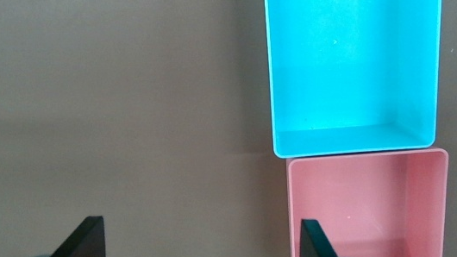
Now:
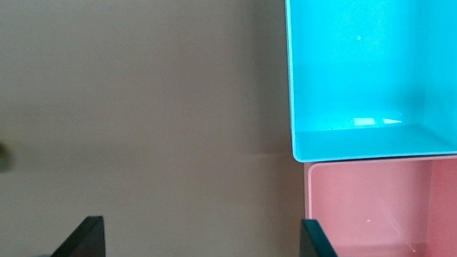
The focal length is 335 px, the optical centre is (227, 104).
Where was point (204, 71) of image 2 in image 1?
[190, 74]
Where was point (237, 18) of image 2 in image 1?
[221, 24]
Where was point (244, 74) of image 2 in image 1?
[228, 77]
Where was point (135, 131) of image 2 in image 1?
[124, 133]
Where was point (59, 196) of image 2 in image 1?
[47, 198]
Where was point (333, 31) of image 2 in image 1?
[310, 36]
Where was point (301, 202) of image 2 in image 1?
[284, 199]
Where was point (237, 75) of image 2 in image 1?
[221, 78]
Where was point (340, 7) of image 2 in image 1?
[316, 13]
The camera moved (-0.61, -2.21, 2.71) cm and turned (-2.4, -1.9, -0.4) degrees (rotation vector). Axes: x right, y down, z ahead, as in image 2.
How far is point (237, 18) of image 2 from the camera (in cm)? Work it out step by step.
Same point in image 1: (221, 24)
Lens distortion: small
With the camera's turn undone = (221, 24) rotated by (2.4, 1.9, 0.4) degrees = (233, 9)
Shift in y = 9 - 18 = -9 px, too small to triangulate
Depth by eye ≈ 52.8 cm
